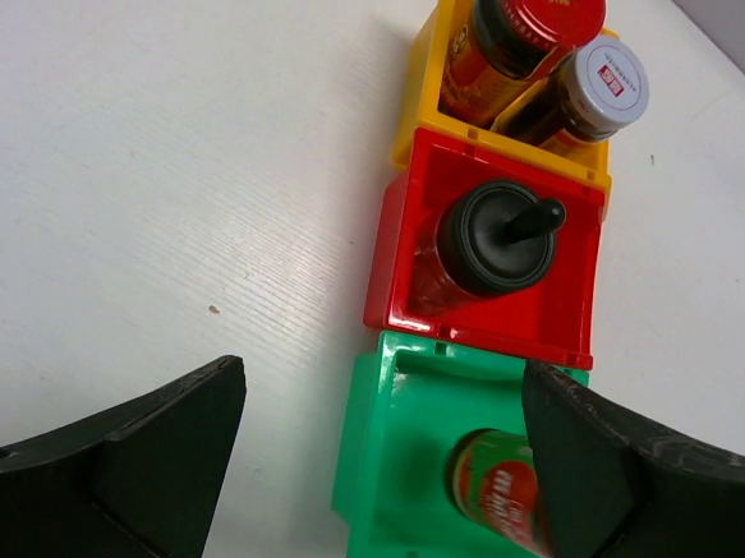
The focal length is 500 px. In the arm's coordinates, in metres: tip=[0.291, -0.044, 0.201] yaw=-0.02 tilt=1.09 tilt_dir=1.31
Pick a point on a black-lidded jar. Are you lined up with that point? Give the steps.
Black-lidded jar: at (497, 238)
Spot straight below the gripper: (272, 377)
Offset right in the picture ≈ 0.092 m
Offset up in the picture ≈ 0.070 m
Picture right, in the arm's axes = (cos(yaw), sin(yaw)) = (cos(-0.02), sin(-0.02)) = (1.000, -0.020)
Picture up, in the arm's axes = (-sin(yaw), cos(yaw)) = (0.020, 1.000)
Move = offset right × picture right + offset up × picture up = 0.092 × (1.000, -0.020) + 0.070 × (0.020, 1.000) = (0.093, 0.068) m
New position = tip + move = (0.291, -0.044) + (0.093, 0.068) = (0.384, 0.024) m
Distance to move = √(0.093² + 0.068²) = 0.115 m
Lined up (within 0.02 m)? 0.115 ≥ 0.02, so no
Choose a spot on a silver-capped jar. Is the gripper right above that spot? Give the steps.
Silver-capped jar: at (603, 87)
Spot straight below the gripper: (272, 377)
Offset right in the picture ≈ 0.179 m
Offset up in the picture ≈ 0.181 m
Picture right, in the arm's axes = (cos(yaw), sin(yaw)) = (cos(-0.02), sin(-0.02)) = (1.000, -0.020)
Picture up, in the arm's axes = (-sin(yaw), cos(yaw)) = (0.020, 1.000)
Move = offset right × picture right + offset up × picture up = 0.179 × (1.000, -0.020) + 0.181 × (0.020, 1.000) = (0.183, 0.177) m
New position = tip + move = (0.291, -0.044) + (0.183, 0.177) = (0.474, 0.133) m
Distance to move = √(0.183² + 0.177²) = 0.255 m
Lined up (within 0.02 m)? 0.255 ≥ 0.02, so no
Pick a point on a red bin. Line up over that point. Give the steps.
Red bin: at (415, 273)
Spot straight below the gripper: (272, 377)
Offset right in the picture ≈ 0.070 m
Offset up in the picture ≈ 0.059 m
Picture right, in the arm's axes = (cos(yaw), sin(yaw)) = (cos(-0.02), sin(-0.02)) = (1.000, -0.020)
Picture up, in the arm's axes = (-sin(yaw), cos(yaw)) = (0.020, 1.000)
Move = offset right × picture right + offset up × picture up = 0.070 × (1.000, -0.020) + 0.059 × (0.020, 1.000) = (0.071, 0.058) m
New position = tip + move = (0.291, -0.044) + (0.071, 0.058) = (0.362, 0.014) m
Distance to move = √(0.071² + 0.058²) = 0.092 m
Already lined up (within 0.02 m)? 0.092 ≥ 0.02, so no
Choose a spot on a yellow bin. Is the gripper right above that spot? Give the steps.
Yellow bin: at (428, 107)
Spot straight below the gripper: (272, 377)
Offset right in the picture ≈ 0.068 m
Offset up in the picture ≈ 0.154 m
Picture right, in the arm's axes = (cos(yaw), sin(yaw)) = (cos(-0.02), sin(-0.02)) = (1.000, -0.020)
Picture up, in the arm's axes = (-sin(yaw), cos(yaw)) = (0.020, 1.000)
Move = offset right × picture right + offset up × picture up = 0.068 × (1.000, -0.020) + 0.154 × (0.020, 1.000) = (0.071, 0.153) m
New position = tip + move = (0.291, -0.044) + (0.071, 0.153) = (0.362, 0.109) m
Distance to move = √(0.071² + 0.153²) = 0.169 m
Lined up (within 0.02 m)? 0.169 ≥ 0.02, so no
